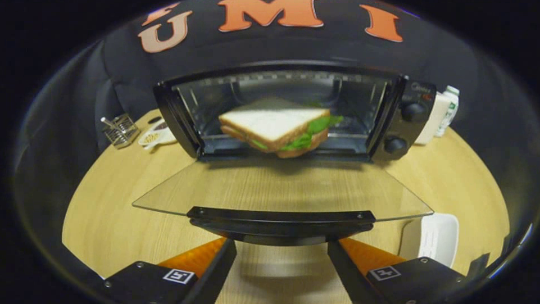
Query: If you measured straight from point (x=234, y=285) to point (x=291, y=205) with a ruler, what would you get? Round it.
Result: 15 cm
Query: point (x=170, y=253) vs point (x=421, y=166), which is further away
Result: point (x=421, y=166)
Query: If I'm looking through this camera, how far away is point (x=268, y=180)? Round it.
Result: 30 cm
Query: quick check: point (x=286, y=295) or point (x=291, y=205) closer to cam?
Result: point (x=286, y=295)
